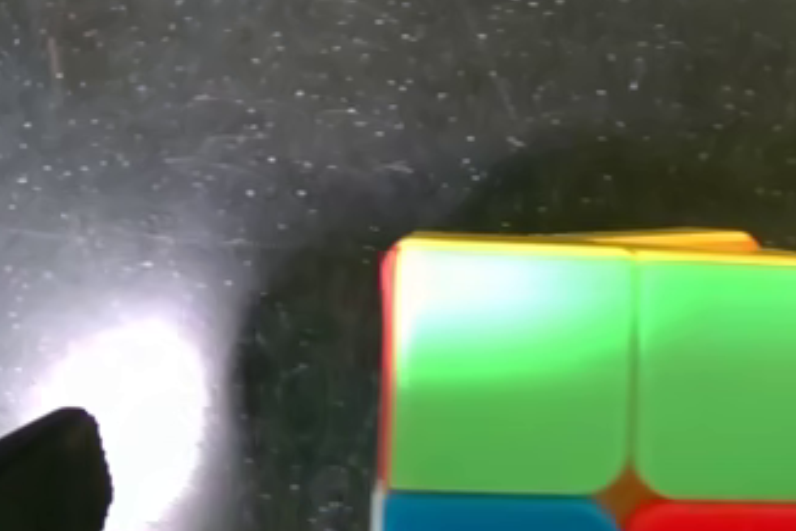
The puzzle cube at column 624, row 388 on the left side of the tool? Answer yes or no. no
